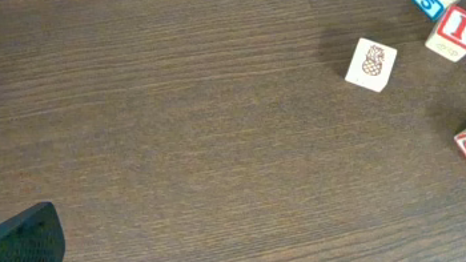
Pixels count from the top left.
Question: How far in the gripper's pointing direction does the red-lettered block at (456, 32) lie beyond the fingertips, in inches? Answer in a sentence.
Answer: In the gripper's forward direction, the gap from the tips to the red-lettered block at (456, 32) measures 9.7 in.

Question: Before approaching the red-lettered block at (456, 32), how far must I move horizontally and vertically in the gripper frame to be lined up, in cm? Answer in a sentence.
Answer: The gripper should go 14.1 cm to the right and 4.9 cm down.

